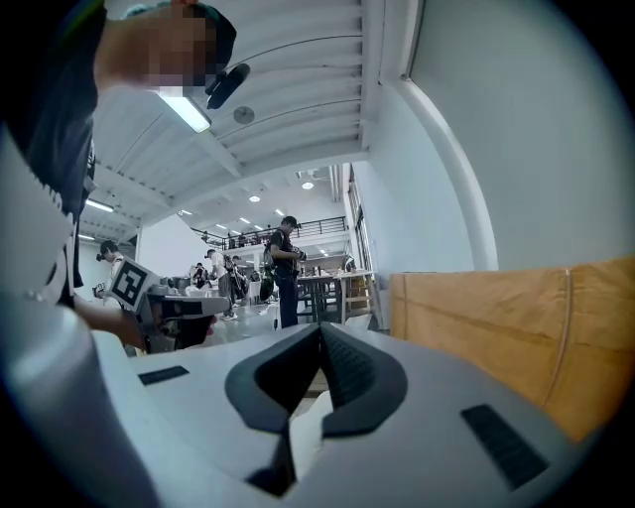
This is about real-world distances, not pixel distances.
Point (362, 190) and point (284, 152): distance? about 1.62m
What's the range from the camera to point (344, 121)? about 1.56m
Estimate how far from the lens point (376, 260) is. about 2.53m
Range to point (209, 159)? about 1.78m
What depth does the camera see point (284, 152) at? about 2.00m
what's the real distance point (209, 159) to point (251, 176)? about 0.73m
